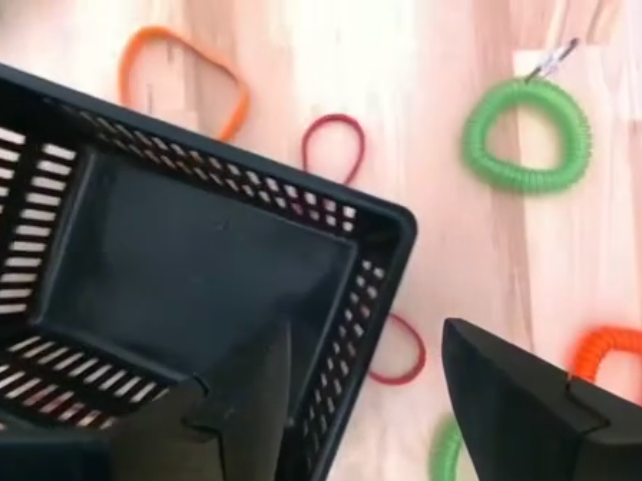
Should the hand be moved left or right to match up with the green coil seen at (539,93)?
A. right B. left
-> A. right
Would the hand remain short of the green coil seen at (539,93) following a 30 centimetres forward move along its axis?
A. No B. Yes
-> A. No
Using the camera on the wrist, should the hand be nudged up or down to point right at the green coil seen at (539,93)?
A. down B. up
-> B. up
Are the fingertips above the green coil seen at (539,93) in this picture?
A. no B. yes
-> A. no
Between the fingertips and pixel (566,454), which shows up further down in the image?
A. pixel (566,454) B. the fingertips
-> A. pixel (566,454)
